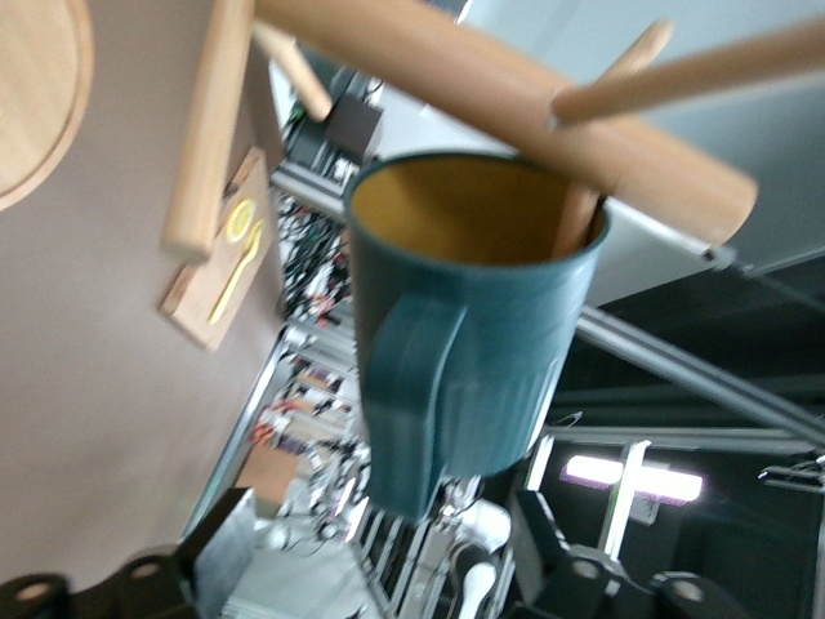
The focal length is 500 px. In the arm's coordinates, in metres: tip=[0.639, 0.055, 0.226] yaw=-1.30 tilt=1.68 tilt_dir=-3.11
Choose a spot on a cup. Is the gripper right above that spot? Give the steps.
Cup: pixel (468, 299)
Spot straight below the gripper: (385, 504)
Error right in the picture ~ 0.076 m
Error up in the picture ~ 0.006 m
Picture right, in the arm's axes = (cos(yaw), sin(yaw)) = (cos(-1.30), sin(-1.30)) = (0.267, -0.964)
Picture up, in the arm's axes = (-sin(yaw), cos(yaw)) = (0.964, 0.267)
Move = error right * picture right + error up * picture up = 0.076 * (0.267, -0.964) + 0.006 * (0.964, 0.267) = (0.026, -0.072) m
Target = tip + move = (0.639, 0.055) + (0.026, -0.072) = (0.665, -0.017) m
Distance to move = sqrt(0.026**2 + (-0.072)**2) = 0.077 m
Lined up (within 0.02 m)? 0.077 >= 0.02, so no
